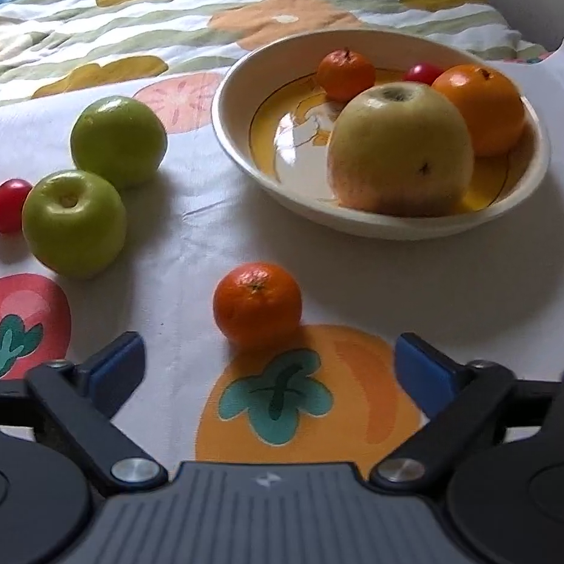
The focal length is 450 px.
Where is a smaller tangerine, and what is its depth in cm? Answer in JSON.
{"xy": [258, 298], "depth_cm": 17.5}
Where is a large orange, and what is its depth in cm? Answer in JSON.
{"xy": [488, 101], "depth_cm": 22.1}
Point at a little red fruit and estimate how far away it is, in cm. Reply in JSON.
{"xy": [5, 205], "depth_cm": 23.1}
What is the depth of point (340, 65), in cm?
27.9
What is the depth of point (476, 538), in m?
0.040
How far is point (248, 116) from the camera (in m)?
0.278
